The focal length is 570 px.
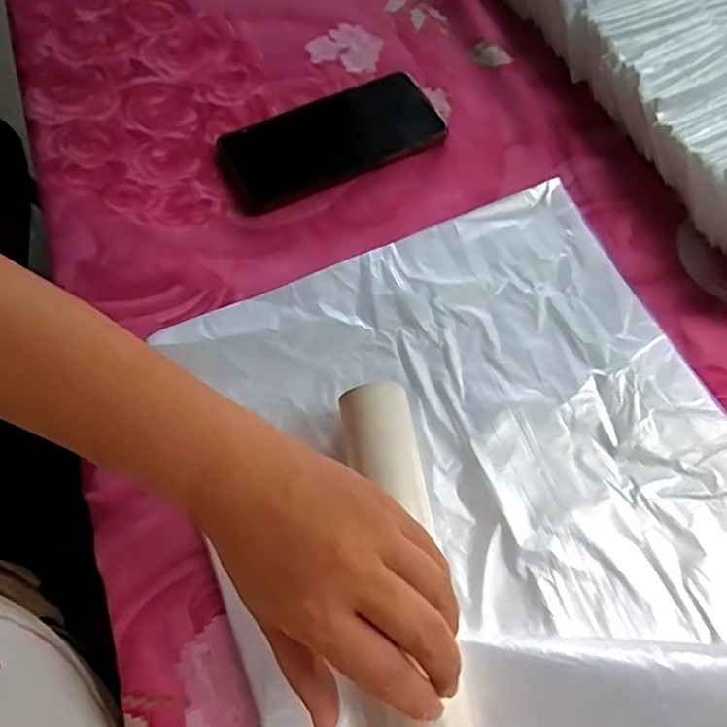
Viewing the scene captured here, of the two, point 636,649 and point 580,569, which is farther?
point 580,569

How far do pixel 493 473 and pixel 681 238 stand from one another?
0.729 feet

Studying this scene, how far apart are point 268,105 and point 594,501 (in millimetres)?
371

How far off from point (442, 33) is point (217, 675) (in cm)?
49.1

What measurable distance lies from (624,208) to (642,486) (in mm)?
202

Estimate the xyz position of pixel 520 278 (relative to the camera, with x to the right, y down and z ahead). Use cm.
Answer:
(10.5, -5.7, 38.1)

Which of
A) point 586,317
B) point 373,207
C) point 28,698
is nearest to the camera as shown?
point 28,698

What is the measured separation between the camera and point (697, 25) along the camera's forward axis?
415 mm

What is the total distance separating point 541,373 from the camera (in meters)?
0.35

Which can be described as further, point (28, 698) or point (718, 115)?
point (718, 115)

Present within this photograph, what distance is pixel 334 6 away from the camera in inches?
19.09

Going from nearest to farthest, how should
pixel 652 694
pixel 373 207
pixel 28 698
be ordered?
pixel 652 694 → pixel 28 698 → pixel 373 207

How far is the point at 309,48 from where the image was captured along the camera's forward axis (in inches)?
18.32

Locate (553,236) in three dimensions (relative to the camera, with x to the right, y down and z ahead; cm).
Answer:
(13.1, -8.7, 39.1)

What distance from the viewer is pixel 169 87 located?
454 mm

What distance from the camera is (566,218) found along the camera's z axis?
0.40m

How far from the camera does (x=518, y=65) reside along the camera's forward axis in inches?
17.97

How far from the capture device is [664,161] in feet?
1.31

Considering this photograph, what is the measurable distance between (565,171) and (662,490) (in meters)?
0.24

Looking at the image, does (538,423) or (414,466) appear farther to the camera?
(538,423)

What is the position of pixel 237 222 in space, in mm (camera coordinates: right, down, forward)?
(-91, -102, 410)

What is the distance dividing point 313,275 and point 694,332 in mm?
250

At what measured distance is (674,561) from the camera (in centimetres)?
31.1
